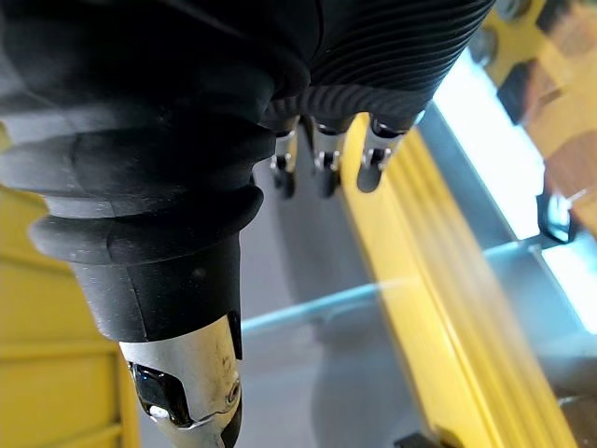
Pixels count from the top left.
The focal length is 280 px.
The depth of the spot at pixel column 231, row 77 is 0.055 metres.
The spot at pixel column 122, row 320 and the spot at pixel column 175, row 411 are 0.040 metres apart.
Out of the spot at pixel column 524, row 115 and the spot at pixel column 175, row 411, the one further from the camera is the spot at pixel column 524, row 115.
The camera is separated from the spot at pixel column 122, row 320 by 0.074 metres.
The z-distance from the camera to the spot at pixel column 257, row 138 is 0.066 metres.
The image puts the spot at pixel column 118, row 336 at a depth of 0.078 metres.
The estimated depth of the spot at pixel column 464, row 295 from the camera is 0.211 metres.
